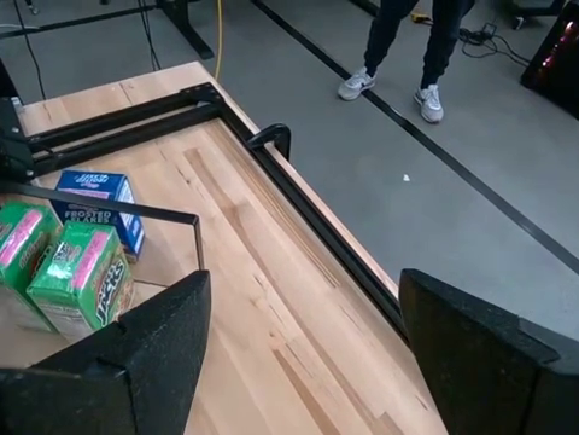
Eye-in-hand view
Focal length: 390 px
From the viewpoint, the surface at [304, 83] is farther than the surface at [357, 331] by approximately 177.6 centimetres.
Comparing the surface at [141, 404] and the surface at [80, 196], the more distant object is the surface at [80, 196].
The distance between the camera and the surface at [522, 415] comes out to 6.3 centimetres.
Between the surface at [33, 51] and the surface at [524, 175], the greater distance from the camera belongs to the surface at [33, 51].
